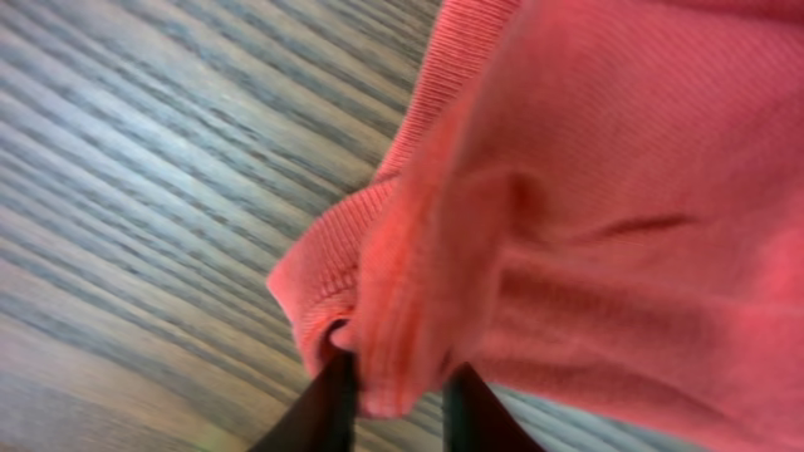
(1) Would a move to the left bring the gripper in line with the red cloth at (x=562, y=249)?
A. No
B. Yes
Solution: A
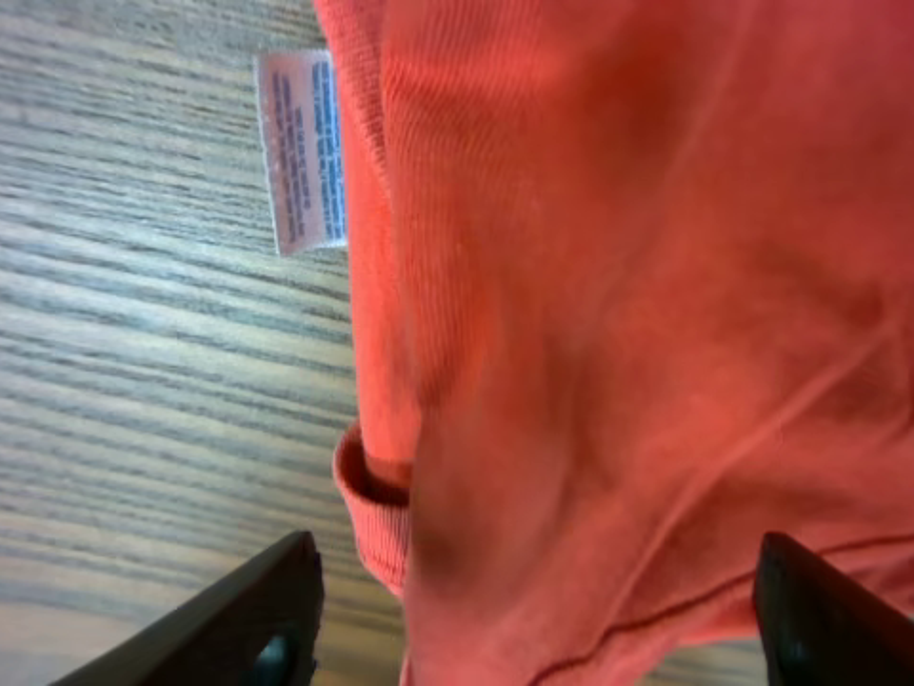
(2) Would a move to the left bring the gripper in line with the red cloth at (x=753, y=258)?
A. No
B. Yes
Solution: A
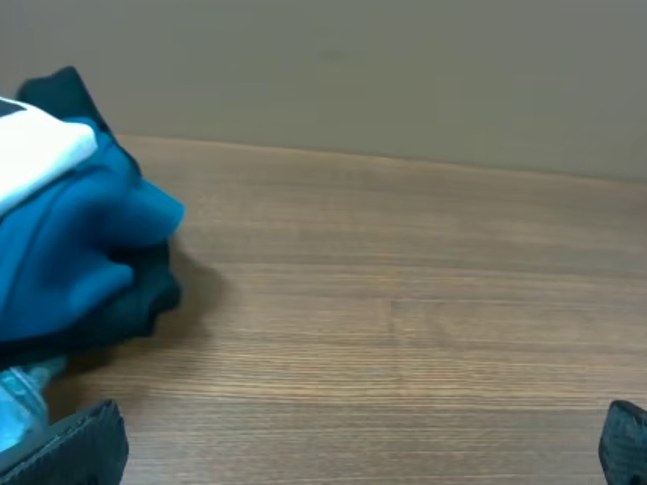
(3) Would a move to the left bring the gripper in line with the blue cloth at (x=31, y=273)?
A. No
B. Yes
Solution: B
